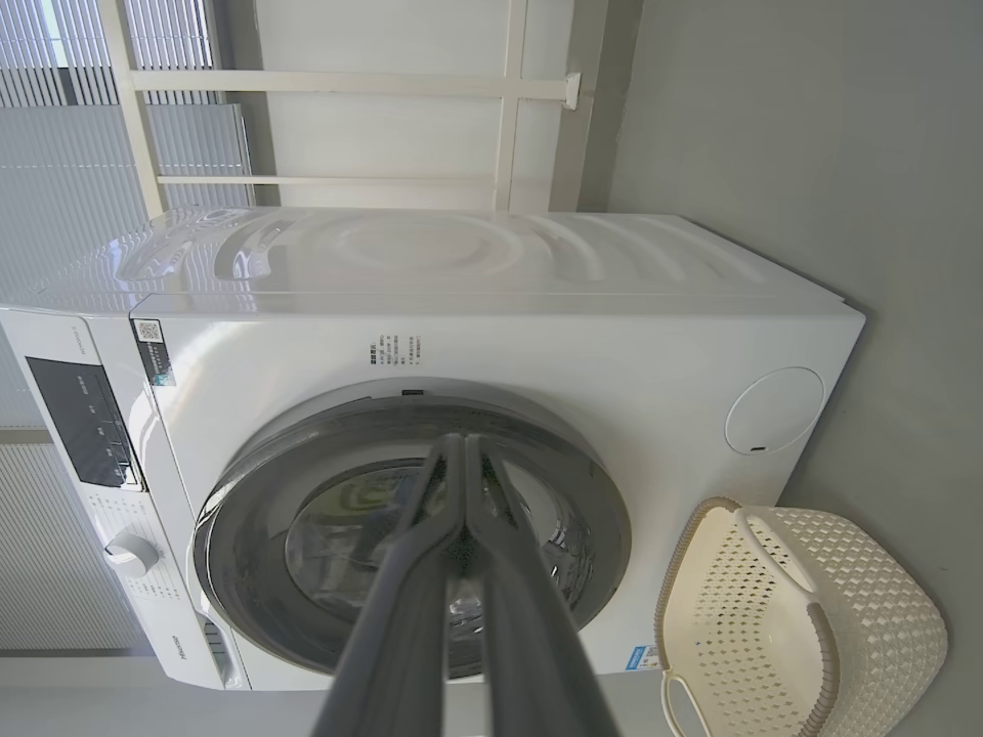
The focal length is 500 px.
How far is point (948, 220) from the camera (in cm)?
39.5
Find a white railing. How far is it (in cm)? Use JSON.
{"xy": [511, 88], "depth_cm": 104.8}
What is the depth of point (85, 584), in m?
1.729
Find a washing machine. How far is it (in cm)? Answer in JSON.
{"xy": [260, 351], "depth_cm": 42.9}
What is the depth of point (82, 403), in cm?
45.4
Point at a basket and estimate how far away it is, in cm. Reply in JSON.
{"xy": [839, 653], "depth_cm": 35.7}
